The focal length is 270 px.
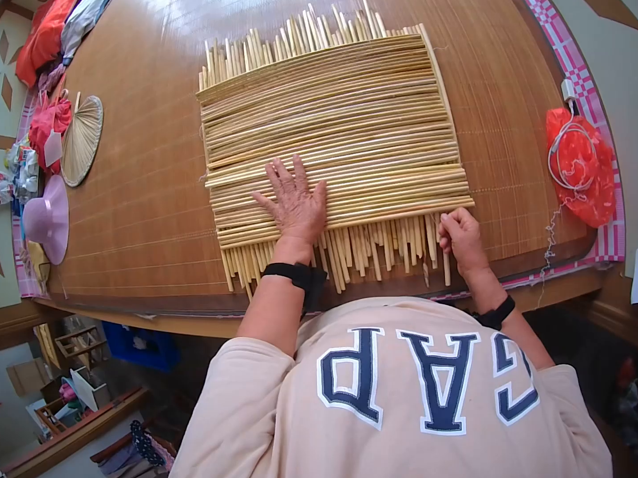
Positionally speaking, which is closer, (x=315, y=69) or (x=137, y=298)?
(x=315, y=69)

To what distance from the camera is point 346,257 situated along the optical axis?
0.488 metres

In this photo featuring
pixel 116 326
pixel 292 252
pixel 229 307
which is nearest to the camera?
pixel 292 252

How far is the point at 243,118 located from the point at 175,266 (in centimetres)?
36.8

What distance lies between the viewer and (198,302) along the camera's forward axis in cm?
56.9

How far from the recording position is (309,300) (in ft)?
1.486

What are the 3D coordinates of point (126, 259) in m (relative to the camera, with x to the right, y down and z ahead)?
(-0.530, 0.063, 0.616)

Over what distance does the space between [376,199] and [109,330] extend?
200.2cm

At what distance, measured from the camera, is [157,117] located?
55.9 centimetres

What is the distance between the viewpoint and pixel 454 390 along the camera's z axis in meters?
0.187

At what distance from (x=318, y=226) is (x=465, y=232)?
0.773 ft

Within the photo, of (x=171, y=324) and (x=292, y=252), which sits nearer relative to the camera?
(x=292, y=252)

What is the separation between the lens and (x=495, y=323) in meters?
0.327

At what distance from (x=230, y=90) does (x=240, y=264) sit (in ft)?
1.200

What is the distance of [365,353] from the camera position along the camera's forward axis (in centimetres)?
21.7

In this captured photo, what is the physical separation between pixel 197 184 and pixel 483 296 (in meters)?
0.589

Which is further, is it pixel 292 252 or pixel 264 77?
pixel 264 77

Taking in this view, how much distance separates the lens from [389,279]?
1.596 ft

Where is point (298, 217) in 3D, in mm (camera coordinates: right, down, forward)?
(-33, -35, 452)

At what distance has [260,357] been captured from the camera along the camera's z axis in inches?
11.43

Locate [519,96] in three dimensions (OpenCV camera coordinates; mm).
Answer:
(429, -298, 403)

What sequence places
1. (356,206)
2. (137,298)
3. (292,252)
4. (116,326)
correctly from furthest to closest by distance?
(116,326) → (137,298) → (356,206) → (292,252)

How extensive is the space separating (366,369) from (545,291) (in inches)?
19.75
